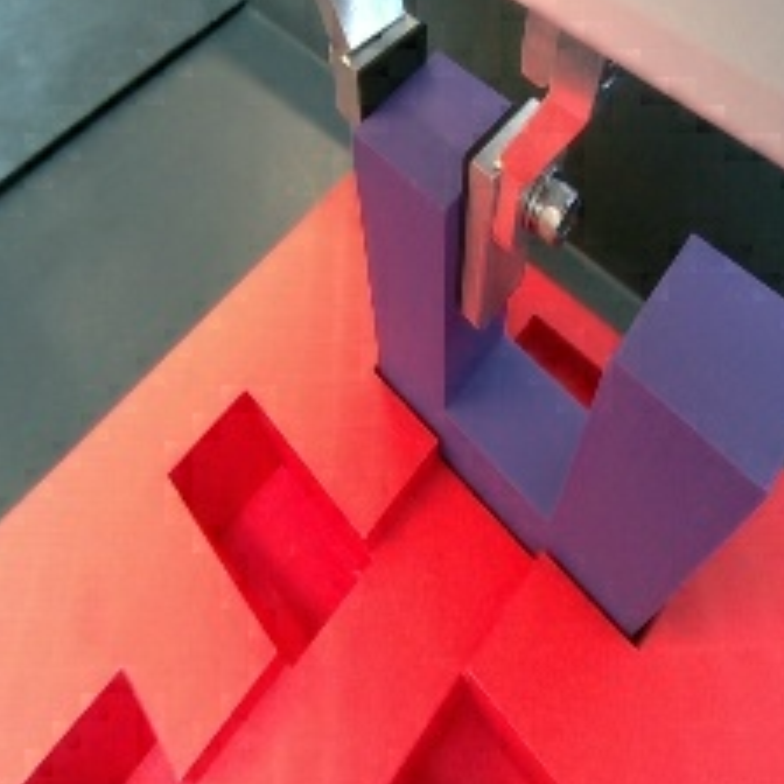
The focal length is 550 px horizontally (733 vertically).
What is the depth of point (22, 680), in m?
0.157
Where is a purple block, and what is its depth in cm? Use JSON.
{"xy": [708, 397], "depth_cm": 9.6}
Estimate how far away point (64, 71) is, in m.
0.349
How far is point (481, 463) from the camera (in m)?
0.172
